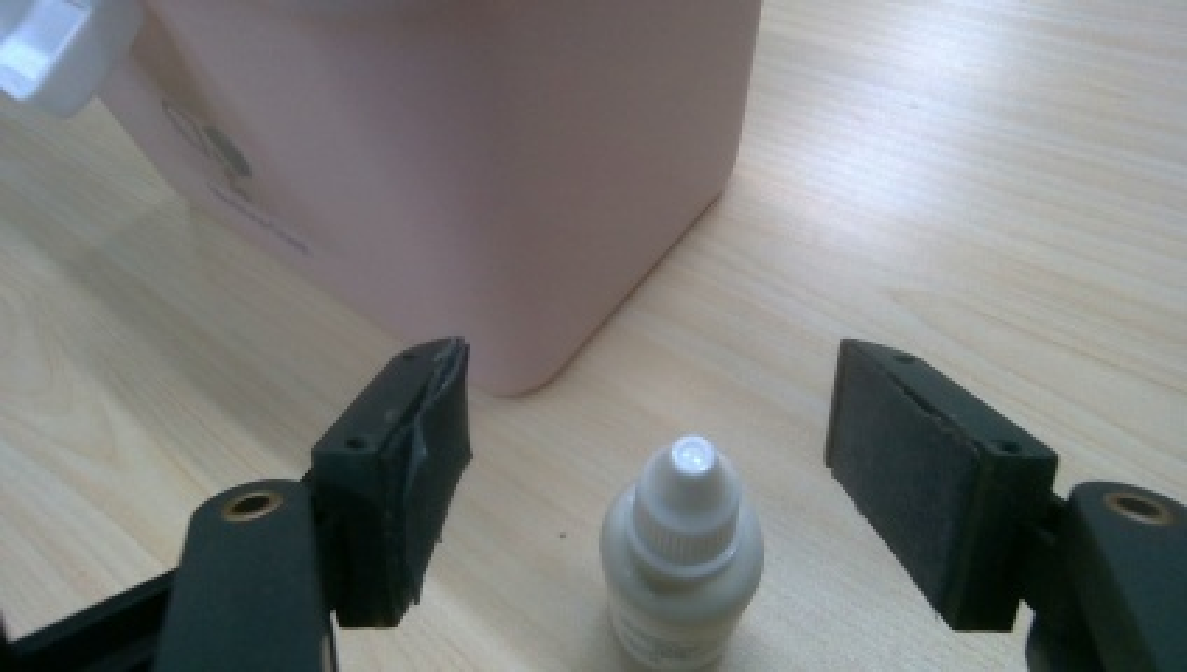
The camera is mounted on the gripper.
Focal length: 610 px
Operator: Check this for me: is the lid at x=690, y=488 wider than 30 mm? Return a boolean.
Robot: false
Operator: Tell me the move, in the camera's own directions (left/right, up/down, forward/back), that brings the lid at x=690, y=488 to where the small bottle at x=681, y=533 is. Use mm.
Robot: 0 mm left; 9 mm down; 7 mm forward
